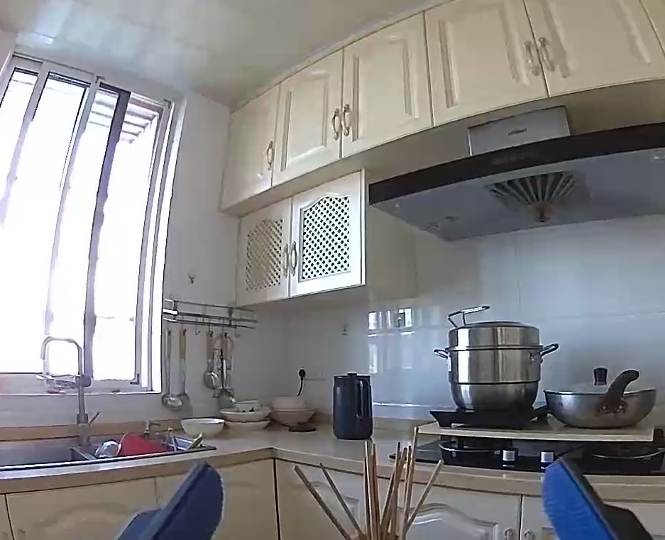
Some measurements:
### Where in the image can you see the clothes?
The camera can't see the clothes from here.

### Distance from the point at [44, 265] to the black kettle at pixel [351, 405]?
A straight line from the black kettle at pixel [351, 405] to the point at [44, 265] would be 1.33 metres long.

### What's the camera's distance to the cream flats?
I can't spot any cream flats.

